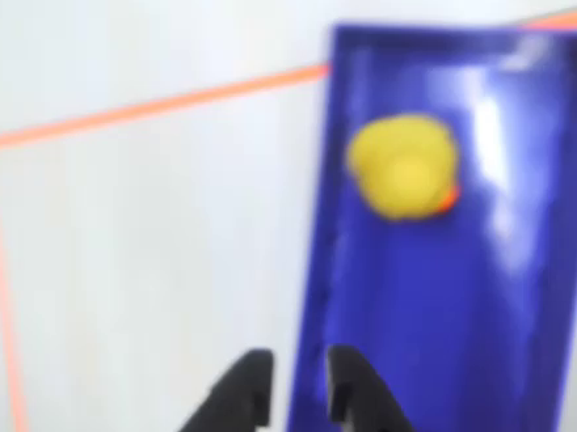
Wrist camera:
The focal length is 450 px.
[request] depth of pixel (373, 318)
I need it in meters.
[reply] about 0.268 meters
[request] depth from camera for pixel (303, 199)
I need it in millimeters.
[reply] about 292 millimeters
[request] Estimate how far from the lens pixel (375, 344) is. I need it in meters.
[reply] about 0.265 meters
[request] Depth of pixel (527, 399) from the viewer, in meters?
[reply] about 0.238 meters
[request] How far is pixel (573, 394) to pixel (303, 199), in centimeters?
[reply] about 17.0 centimeters
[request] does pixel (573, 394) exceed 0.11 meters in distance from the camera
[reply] yes
